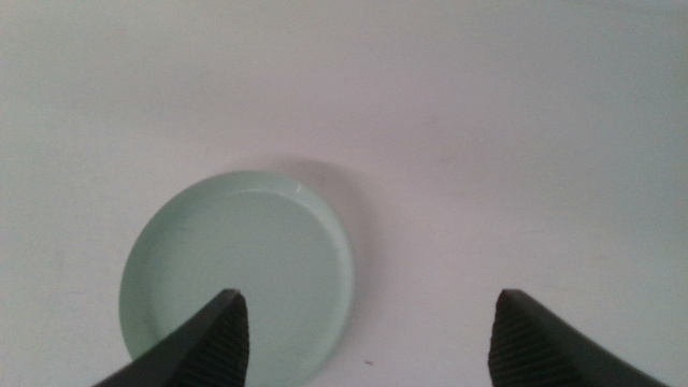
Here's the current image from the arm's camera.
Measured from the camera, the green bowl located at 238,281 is 410mm away.
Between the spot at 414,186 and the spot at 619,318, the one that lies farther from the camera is the spot at 414,186.
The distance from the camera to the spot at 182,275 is 416mm.
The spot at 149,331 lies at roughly 395mm from the camera.
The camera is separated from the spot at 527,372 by 99mm.
